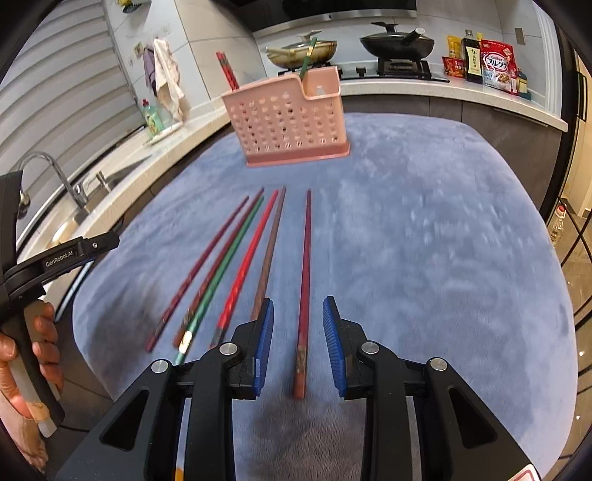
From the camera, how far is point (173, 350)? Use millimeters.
180 millimeters
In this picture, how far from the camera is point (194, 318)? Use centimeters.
19.7 centimeters
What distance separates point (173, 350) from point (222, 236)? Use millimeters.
148 millimeters
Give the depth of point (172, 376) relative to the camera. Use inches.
2.4 inches
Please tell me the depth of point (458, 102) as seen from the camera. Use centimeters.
49.1 centimeters
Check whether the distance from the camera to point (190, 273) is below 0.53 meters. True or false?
True
